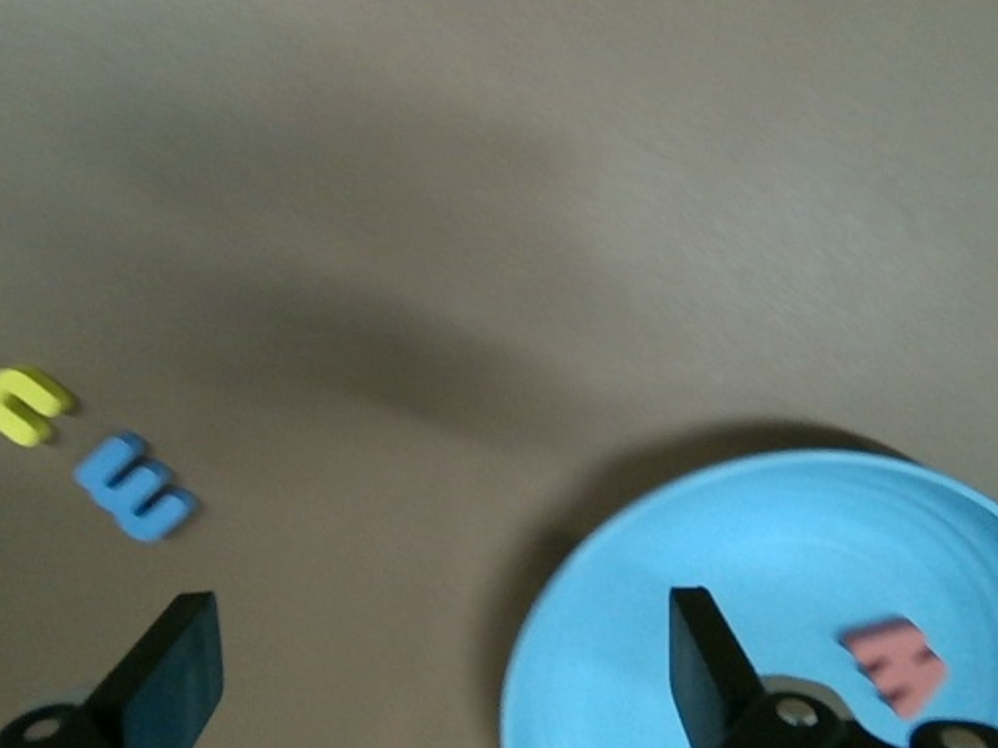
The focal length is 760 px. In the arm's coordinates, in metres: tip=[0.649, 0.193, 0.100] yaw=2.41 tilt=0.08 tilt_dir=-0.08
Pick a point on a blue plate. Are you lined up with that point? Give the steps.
Blue plate: at (813, 544)
Where the gripper would land: (480, 446)
Gap right in the picture ≈ 0.114 m
Gap up in the picture ≈ -0.034 m
Picture right, in the arm's axes = (cos(yaw), sin(yaw)) = (cos(2.41), sin(2.41)) = (-0.744, 0.668)
Picture up, in the arm's axes = (-sin(yaw), cos(yaw)) = (-0.668, -0.744)
Move = gap right * picture right + gap up * picture up = 0.114 * (-0.744, 0.668) + (-0.034) * (-0.668, -0.744) = (-0.062, 0.101) m
New position = tip + move = (0.649, 0.193) + (-0.062, 0.101) = (0.587, 0.294) m
Distance to move = sqrt((-0.062)^2 + 0.101^2) = 0.119 m
Lined up (within 0.02 m)? 0.119 >= 0.02, so no
